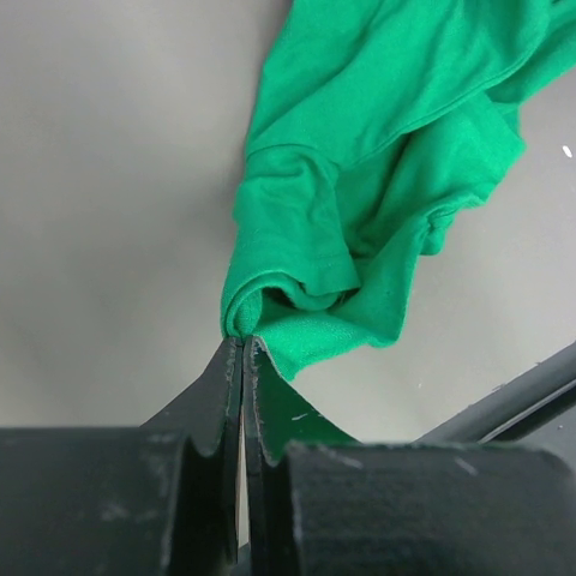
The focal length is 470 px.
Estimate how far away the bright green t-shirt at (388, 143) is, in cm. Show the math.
Physical size ≈ 13.9 cm
Edges: (269, 53), (472, 207)
Size in the image = sqrt((472 - 269)^2 + (207 - 53)^2) = 255 px
Depth = focal length * physical size / size in the image = 470 * 13.9 / 255 = 25.6 cm
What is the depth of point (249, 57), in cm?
26.0
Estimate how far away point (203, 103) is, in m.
0.260
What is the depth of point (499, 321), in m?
0.306
